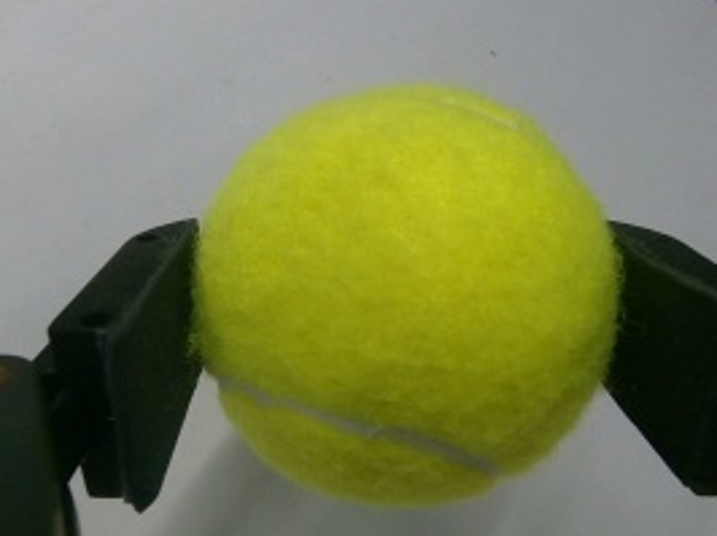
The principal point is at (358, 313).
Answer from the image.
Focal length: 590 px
Tell me the coordinates of the ball in the camera's frame of reference, where the axes are x right, y down, z forward, in millimetres.
Answer:
[7, -3, 82]
